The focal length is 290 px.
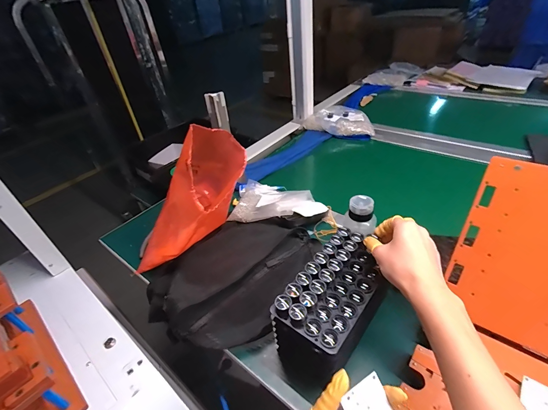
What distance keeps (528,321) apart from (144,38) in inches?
73.33

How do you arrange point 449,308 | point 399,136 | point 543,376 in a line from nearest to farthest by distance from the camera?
1. point 449,308
2. point 543,376
3. point 399,136

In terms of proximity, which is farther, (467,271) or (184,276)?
(184,276)

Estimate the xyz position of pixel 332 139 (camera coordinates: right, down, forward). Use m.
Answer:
(0.202, -0.228, 1.001)

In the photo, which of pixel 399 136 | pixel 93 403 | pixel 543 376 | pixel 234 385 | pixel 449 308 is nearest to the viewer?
pixel 449 308

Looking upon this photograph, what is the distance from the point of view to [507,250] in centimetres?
39.0

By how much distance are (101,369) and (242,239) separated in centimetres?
31.8

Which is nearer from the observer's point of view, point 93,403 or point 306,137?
point 93,403

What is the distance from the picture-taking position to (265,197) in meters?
0.733

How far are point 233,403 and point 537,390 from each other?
97.1 centimetres

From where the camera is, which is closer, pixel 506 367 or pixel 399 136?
pixel 506 367

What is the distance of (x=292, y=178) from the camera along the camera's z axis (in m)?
1.071

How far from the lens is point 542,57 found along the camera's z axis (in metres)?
1.910

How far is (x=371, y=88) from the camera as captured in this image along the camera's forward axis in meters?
1.313

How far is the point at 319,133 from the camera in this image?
1.010 meters

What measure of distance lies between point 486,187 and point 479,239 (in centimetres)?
7.3

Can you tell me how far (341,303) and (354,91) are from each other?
1209 millimetres

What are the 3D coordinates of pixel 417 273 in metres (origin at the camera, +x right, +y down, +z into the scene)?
(0.163, 0.078, 0.326)

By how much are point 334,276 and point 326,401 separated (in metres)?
0.166

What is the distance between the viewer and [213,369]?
1077 mm

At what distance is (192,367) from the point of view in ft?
3.493

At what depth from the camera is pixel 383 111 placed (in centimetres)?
133.5

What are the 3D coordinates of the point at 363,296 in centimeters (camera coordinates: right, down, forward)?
(12.2, 12.5, 39.0)
